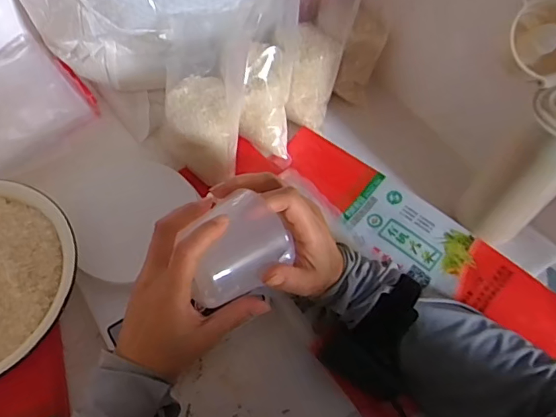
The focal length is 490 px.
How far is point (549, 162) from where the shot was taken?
1.431 ft

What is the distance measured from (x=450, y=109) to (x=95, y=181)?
1.402 ft

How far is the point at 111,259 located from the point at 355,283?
31.4 cm

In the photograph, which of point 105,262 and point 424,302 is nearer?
point 424,302

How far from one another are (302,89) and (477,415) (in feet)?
1.20

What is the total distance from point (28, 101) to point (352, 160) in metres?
0.40

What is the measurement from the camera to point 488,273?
0.52m

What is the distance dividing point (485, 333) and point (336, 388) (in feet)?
0.44

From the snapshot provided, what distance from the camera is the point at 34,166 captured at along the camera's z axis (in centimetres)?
55.5

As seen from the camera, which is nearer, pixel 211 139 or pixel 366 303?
pixel 366 303

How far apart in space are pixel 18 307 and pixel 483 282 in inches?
17.23

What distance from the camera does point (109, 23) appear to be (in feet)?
1.59

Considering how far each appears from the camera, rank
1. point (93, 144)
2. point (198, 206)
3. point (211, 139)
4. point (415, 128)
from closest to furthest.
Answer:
1. point (198, 206)
2. point (211, 139)
3. point (93, 144)
4. point (415, 128)

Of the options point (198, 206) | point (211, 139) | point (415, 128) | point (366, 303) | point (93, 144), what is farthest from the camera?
point (415, 128)

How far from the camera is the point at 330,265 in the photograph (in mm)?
418

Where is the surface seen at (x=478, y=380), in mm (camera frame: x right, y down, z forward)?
(160, 140, 429)

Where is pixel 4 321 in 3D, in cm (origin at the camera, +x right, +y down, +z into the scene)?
(-24.0, 9.9, 40.9)

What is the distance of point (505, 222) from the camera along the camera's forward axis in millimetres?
537

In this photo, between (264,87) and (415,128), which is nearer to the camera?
(264,87)

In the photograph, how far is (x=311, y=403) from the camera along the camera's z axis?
0.46 m

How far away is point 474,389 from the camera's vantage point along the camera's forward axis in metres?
0.43

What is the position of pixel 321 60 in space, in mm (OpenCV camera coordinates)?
(45, -164, 553)

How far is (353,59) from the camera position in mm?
611
